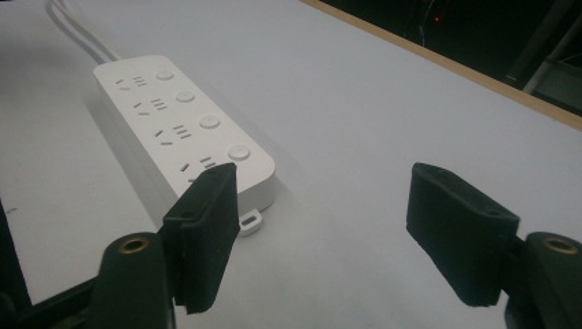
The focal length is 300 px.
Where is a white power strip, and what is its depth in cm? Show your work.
Position in the image: (183, 137)
Opposite edges: (136, 188), (217, 107)
Size in the image = sqrt((217 - 136)^2 + (188 - 107)^2) = 115 px
Actual size ≈ 8.7 cm
Distance = focal length * actual size / size in the image = 300 * 8.7 / 115 = 22.7 cm
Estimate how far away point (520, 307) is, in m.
0.061
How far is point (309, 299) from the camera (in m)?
0.172
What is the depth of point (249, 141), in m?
0.218
